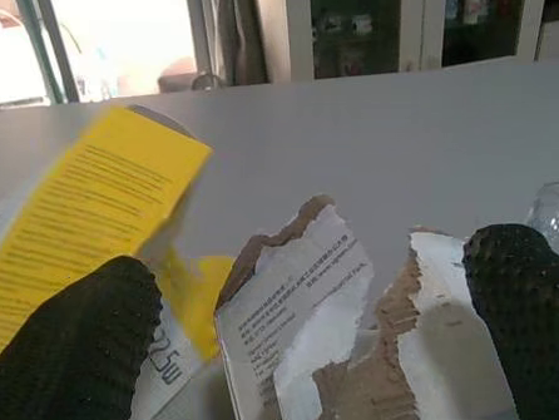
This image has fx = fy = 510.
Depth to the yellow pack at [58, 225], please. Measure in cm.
Approximately 13.2 centimetres.
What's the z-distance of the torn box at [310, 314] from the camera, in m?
Approximately 0.121 metres.
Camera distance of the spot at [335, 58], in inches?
It's about 48.3 inches away.
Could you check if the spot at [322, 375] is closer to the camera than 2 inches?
no
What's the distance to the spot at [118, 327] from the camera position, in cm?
That's 8.0 centimetres.
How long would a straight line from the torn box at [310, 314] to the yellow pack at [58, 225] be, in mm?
~69 millimetres
